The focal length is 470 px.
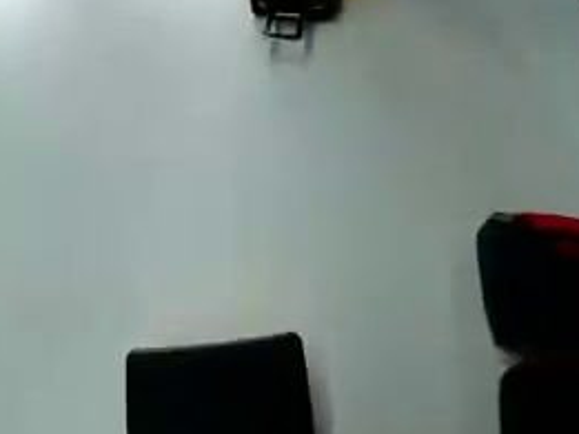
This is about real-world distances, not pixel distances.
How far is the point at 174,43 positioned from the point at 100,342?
0.555 feet

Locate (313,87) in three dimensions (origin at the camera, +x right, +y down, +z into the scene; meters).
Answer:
(0.013, -0.062, 0.217)

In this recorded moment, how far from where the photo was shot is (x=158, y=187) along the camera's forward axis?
18.3 centimetres

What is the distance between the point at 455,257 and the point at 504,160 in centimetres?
6.1

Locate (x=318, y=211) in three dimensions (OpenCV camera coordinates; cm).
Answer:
(1.1, -0.2, 17.6)

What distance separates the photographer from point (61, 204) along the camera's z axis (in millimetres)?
179

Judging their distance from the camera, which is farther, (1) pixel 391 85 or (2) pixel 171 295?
(1) pixel 391 85

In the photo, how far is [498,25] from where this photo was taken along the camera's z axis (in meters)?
0.26

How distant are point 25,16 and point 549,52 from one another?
0.35 meters

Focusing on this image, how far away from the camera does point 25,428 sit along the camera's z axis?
12.6 cm

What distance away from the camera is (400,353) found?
0.14 metres

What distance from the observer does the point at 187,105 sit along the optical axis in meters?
0.21

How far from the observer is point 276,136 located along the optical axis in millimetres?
198

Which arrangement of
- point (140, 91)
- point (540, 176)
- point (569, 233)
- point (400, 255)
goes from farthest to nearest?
point (140, 91) > point (540, 176) > point (400, 255) > point (569, 233)

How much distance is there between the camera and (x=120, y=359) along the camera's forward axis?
5.59 inches

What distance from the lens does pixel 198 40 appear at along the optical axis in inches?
9.52

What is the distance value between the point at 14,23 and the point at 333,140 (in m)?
0.25

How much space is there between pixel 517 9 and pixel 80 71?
28.2 centimetres

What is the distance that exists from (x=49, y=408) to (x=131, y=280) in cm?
5.4

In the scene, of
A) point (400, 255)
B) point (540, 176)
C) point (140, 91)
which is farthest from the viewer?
point (140, 91)

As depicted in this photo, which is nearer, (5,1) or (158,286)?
(158,286)

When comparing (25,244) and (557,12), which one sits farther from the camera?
(557,12)

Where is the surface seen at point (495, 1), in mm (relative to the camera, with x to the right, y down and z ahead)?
(146, -154, 282)
